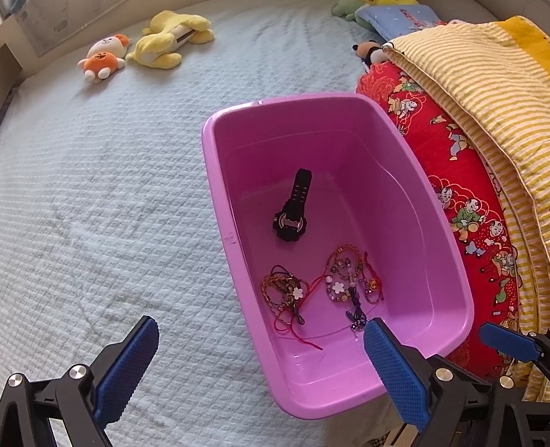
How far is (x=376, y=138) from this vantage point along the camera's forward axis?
0.345 m

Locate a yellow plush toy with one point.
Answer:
[172, 40]

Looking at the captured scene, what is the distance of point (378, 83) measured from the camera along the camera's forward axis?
419 millimetres

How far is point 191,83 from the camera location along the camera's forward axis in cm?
55.9

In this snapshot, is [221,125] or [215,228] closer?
[221,125]

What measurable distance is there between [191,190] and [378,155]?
32.7 cm

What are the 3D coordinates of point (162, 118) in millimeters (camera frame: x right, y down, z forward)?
(-251, -244, 512)

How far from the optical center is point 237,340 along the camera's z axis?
1.206 feet

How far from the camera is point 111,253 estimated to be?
0.396 meters

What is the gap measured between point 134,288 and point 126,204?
0.543 feet

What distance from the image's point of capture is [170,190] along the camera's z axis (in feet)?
1.480

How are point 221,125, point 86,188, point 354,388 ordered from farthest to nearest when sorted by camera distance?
point 86,188
point 221,125
point 354,388

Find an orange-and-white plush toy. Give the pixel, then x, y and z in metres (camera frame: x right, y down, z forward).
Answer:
(105, 57), at (-0.485, -0.510, 0.515)

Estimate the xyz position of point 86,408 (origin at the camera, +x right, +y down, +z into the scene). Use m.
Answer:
(-0.056, 0.054, 0.045)

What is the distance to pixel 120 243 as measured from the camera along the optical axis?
1.333ft

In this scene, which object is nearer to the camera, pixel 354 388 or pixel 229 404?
pixel 354 388

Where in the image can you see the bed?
(94, 218)

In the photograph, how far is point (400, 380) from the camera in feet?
0.242

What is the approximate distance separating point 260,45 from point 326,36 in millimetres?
244

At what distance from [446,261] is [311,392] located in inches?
8.67
